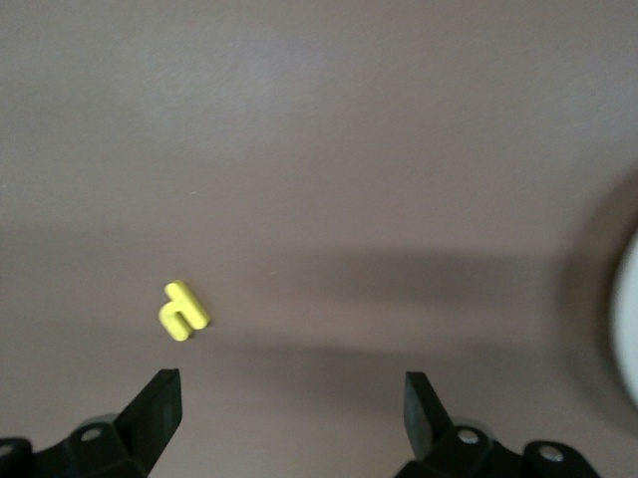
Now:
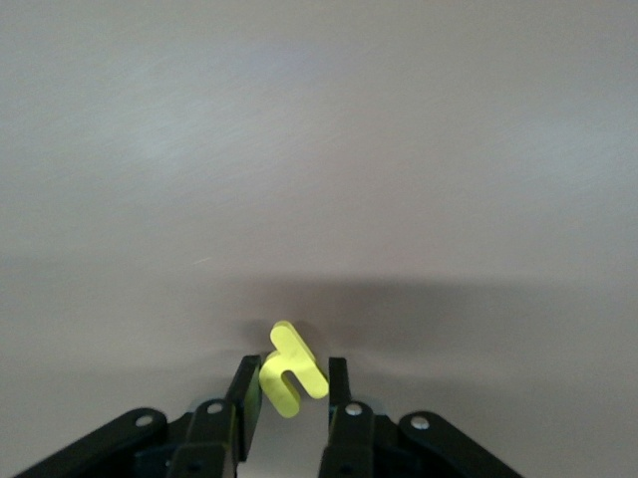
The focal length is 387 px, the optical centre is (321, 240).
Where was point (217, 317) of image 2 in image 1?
[206, 234]
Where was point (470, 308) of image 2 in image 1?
[393, 228]
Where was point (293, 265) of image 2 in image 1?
[259, 195]
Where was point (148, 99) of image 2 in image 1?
[149, 73]
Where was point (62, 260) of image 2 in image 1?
[98, 194]
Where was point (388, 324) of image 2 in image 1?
[331, 239]
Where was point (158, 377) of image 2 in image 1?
[167, 277]
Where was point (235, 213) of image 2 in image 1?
[216, 157]
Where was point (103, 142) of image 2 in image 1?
[120, 107]
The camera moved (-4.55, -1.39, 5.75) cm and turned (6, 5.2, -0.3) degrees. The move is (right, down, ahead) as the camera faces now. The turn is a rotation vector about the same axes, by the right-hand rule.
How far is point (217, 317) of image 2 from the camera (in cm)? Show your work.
Same point in image 1: (206, 234)
Lens distortion: small
Without the rotation = (206, 234) rotated by (-6, -5.2, 0.3) degrees = (166, 274)
Shift in x = 166 - 217 = -51 px
Pixels from centre = 166 - 321 = -155 px
Depth = (focal length * move right - pixels from centre * move ahead) / shift = (387 * (-4.55) - (-155) * 5.75) / (-51) = (-1760.85 - (-891.25)) / (-51) = -869.6 / (-51) = 17.1 cm
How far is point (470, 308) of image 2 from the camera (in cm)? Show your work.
Same point in image 1: (393, 228)
Lens distortion: small
Without the rotation = (393, 228) rotated by (-6, -5.2, 0.3) degrees = (357, 269)
Shift in x = 357 - 470 = -113 px
Pixels from centre = 357 - 321 = 36 px
Depth = (focal length * move right - pixels from centre * move ahead) / shift = (387 * (-4.55) - 36 * 5.75) / (-113) = (-1760.85 - 207) / (-113) = -1967.85 / (-113) = 17.4 cm
